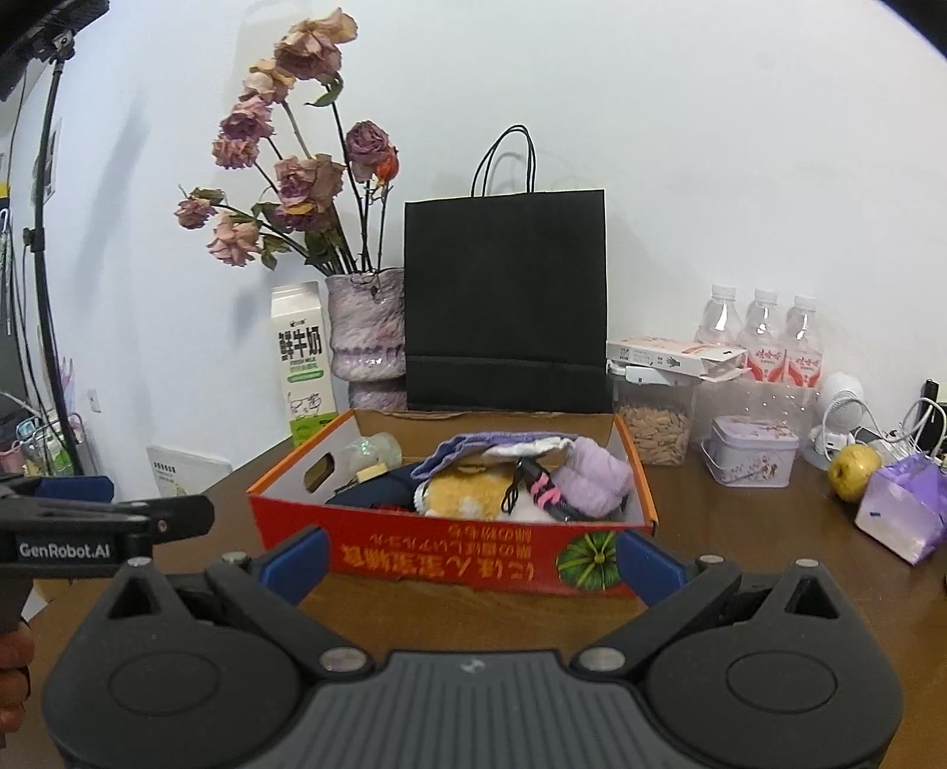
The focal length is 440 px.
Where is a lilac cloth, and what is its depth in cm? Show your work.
Pixel: (593, 481)
Edge pixels: (566, 460), (621, 500)
Size in pixels = sqrt((621 - 566)^2 + (500 - 460)^2) = 68 px
Real size: about 5.7 cm
Depth = focal length * real size / size in pixels = 440 * 5.7 / 68 = 36.9 cm
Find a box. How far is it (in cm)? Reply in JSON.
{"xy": [300, 338], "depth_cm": 54.9}
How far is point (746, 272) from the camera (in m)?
0.480
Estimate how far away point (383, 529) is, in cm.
31.5
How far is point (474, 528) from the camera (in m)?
0.300
